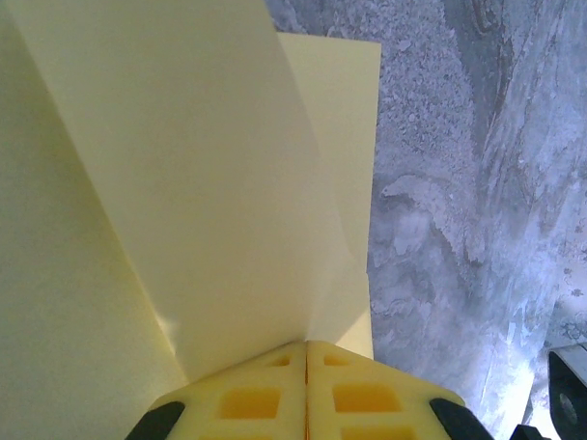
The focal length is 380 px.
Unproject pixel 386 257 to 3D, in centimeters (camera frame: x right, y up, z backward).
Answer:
(2.9, -1.2, -11.9)

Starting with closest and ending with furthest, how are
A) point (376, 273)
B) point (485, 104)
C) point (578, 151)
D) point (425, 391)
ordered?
point (425, 391)
point (376, 273)
point (485, 104)
point (578, 151)

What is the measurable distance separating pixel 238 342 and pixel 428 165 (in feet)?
0.280

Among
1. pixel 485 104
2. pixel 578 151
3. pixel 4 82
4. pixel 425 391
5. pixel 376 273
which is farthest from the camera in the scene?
pixel 578 151

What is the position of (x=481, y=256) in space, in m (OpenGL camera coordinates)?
(0.097, -0.019, -0.193)

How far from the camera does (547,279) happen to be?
0.382 meters

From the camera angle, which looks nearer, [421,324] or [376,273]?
[376,273]

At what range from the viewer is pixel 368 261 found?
0.111m

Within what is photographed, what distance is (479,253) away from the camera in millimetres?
189

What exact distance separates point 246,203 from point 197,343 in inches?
1.11

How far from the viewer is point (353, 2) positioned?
82 mm

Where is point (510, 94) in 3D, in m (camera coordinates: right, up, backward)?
(0.100, 0.058, -0.172)

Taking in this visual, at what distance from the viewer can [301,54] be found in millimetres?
74

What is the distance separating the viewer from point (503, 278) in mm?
240

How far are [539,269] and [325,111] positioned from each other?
0.331 metres

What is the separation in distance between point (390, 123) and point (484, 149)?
0.081 meters

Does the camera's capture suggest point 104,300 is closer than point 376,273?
Yes

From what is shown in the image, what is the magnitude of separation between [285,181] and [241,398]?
0.043 m

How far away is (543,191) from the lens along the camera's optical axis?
27.1 centimetres

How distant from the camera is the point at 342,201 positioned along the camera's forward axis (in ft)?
0.312

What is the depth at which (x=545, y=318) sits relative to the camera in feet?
1.455

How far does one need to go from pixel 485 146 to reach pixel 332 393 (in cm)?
13.8

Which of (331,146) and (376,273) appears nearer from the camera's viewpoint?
(331,146)
